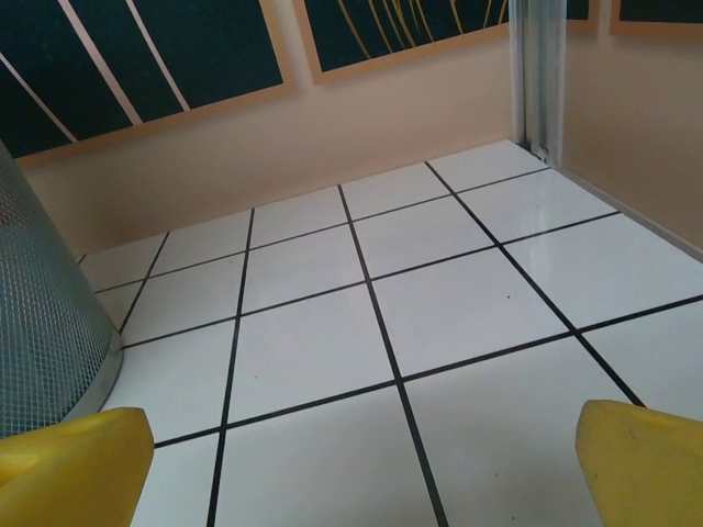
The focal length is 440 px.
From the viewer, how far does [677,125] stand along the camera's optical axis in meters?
0.327

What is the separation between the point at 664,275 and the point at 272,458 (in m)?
0.246

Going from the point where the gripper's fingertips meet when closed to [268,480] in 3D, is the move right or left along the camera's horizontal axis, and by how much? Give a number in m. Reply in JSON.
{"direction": "left", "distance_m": 0.041}

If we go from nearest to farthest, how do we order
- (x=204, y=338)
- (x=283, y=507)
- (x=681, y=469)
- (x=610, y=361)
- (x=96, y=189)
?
(x=681, y=469) → (x=283, y=507) → (x=610, y=361) → (x=204, y=338) → (x=96, y=189)

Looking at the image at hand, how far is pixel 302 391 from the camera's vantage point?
24.6cm

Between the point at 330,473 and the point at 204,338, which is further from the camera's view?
the point at 204,338

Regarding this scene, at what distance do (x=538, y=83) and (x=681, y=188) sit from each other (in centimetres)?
20.2

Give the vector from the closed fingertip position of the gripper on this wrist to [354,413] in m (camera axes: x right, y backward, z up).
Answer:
(0.000, -0.132, -0.041)

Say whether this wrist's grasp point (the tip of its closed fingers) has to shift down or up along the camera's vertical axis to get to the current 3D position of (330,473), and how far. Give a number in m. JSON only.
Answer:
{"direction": "down", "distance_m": 0.061}

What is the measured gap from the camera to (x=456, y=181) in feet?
1.394

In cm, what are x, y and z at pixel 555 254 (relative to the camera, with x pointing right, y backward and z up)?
(14.0, -29.6, 1.0)

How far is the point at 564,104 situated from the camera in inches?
18.28

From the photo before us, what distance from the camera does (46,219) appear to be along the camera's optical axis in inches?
11.13

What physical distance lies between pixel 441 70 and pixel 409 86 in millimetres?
38

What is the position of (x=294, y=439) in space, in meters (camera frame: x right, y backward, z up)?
(-0.029, -0.220, -0.087)

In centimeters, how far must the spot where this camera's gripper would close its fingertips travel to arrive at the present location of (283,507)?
12.6

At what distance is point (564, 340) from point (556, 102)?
340 mm

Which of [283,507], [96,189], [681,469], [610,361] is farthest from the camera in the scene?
[96,189]

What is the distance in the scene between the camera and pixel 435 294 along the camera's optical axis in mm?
290

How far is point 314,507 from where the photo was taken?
18.8 centimetres

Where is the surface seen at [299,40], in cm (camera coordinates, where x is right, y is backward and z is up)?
(-5.3, -44.5, 23.5)

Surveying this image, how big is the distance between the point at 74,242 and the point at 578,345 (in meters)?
0.551

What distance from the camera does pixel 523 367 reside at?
224 mm

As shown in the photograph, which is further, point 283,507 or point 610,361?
point 610,361

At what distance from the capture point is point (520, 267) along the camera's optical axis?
0.293m

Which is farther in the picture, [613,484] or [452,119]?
[452,119]

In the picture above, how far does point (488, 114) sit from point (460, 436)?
417 millimetres
